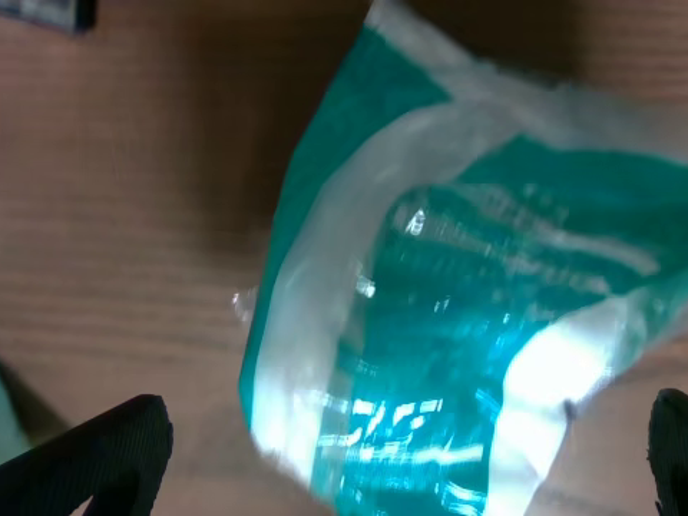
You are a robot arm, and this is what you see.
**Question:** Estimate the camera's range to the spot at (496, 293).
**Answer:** 9.4 cm

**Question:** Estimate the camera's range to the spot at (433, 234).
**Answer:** 8.3 cm

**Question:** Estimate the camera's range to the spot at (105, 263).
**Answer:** 15.9 cm

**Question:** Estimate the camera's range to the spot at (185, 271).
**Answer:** 15.7 cm

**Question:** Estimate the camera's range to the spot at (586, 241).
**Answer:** 7.4 cm

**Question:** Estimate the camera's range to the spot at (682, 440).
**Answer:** 7.3 cm

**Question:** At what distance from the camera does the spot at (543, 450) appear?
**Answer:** 12.5 cm

